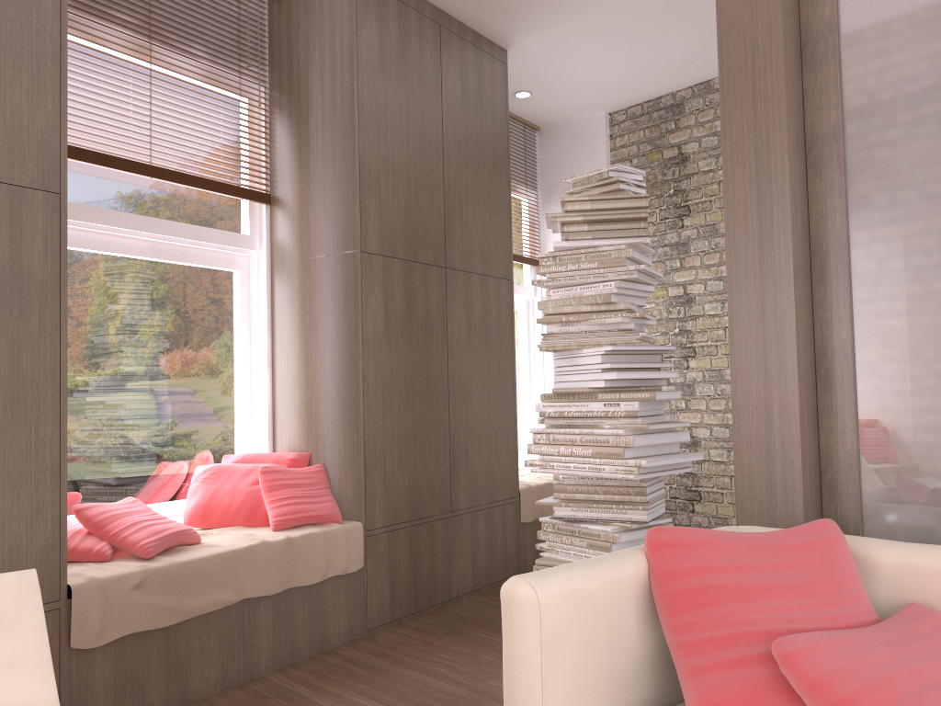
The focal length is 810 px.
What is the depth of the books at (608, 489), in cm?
348.6
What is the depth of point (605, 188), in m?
3.584
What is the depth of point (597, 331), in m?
3.595
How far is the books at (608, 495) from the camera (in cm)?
348.5
